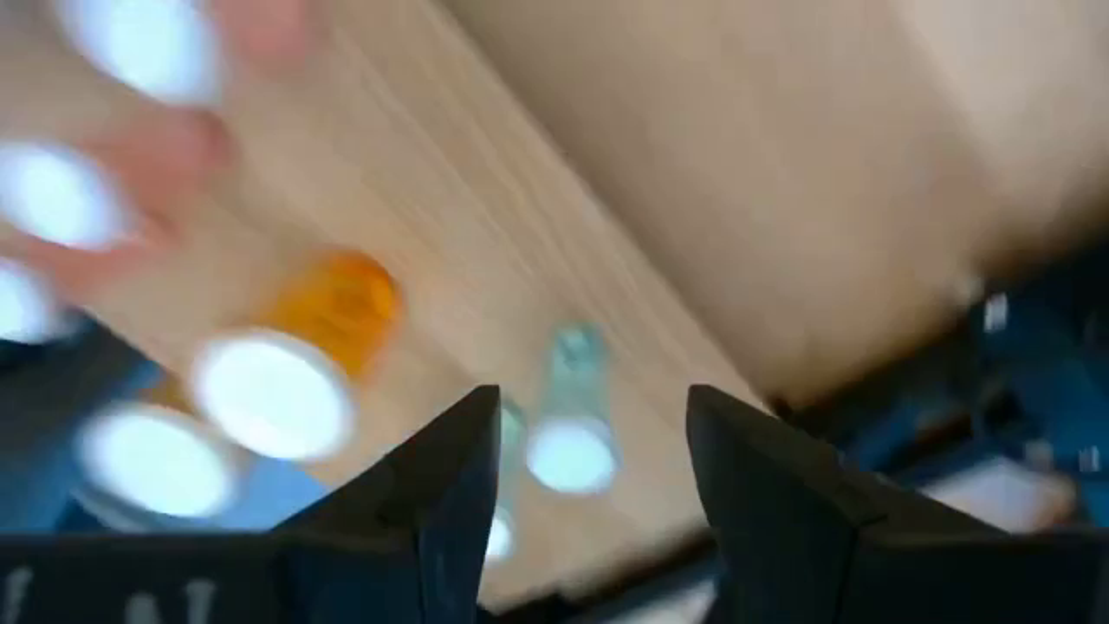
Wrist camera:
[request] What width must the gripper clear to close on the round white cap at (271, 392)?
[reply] 4.8 centimetres
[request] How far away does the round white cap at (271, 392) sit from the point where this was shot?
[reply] 16.6 centimetres
